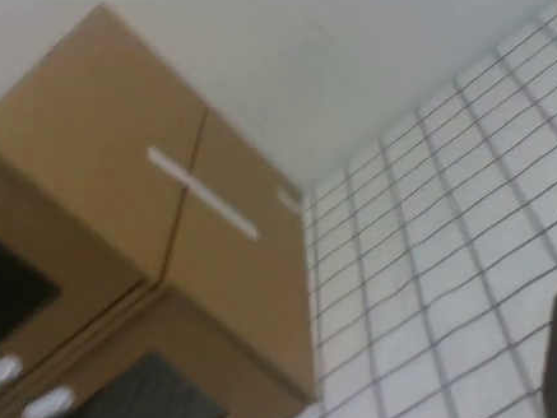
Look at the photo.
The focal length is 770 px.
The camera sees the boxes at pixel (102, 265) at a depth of 44.6 cm.
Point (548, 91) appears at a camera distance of 59.8 cm.
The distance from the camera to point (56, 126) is 47.9 cm.
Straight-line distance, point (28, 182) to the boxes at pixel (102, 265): 6.4 cm.
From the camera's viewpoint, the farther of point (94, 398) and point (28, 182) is point (94, 398).
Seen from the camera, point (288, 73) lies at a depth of 73.7 cm.
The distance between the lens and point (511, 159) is 56.6 cm.
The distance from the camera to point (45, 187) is 41.8 cm.
